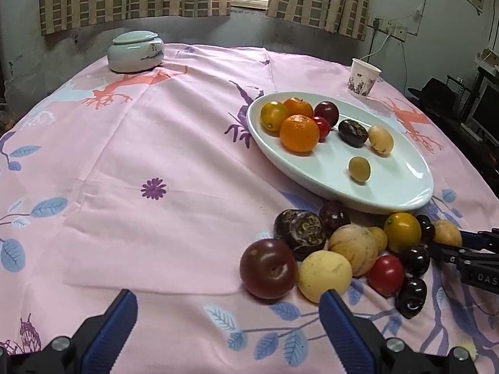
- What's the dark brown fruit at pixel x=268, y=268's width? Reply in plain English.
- Something like 3.8 centimeters.
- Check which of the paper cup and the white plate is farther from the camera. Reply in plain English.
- The paper cup is further away.
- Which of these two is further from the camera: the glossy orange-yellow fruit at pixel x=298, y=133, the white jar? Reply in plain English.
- I'd go with the white jar.
